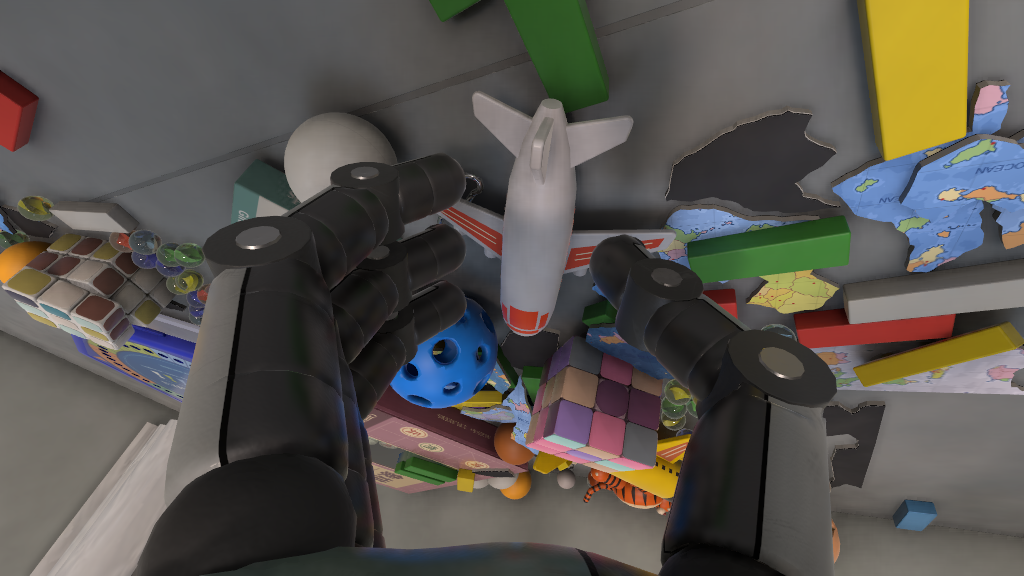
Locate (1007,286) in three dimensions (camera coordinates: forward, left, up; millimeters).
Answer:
(142, -171, 1)

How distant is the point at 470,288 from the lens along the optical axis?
0.23 m

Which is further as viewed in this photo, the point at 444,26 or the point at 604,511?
the point at 604,511

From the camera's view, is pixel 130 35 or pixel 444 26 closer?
pixel 444 26

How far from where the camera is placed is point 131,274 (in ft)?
0.95

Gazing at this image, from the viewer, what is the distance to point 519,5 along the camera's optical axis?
0.333ft

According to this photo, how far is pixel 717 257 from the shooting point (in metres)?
0.16

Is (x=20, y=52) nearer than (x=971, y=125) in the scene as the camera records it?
No

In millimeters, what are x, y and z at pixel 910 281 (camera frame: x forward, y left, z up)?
(157, -152, 2)

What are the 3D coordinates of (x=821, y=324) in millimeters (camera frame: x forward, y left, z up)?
(180, -135, -16)

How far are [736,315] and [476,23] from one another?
15.7 cm

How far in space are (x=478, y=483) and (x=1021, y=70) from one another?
492mm

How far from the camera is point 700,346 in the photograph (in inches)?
3.74

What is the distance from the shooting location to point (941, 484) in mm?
289

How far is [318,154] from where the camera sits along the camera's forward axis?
13.7 centimetres

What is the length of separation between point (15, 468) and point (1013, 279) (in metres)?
1.02

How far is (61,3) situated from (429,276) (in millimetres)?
176

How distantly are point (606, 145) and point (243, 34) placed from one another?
0.13m

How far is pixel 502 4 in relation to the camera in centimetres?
11.9

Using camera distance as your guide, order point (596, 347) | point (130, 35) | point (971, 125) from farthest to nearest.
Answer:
point (596, 347) → point (130, 35) → point (971, 125)

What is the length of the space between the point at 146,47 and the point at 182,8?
31mm

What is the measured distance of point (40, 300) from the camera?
258mm

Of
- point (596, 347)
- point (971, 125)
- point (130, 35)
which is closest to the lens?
point (971, 125)
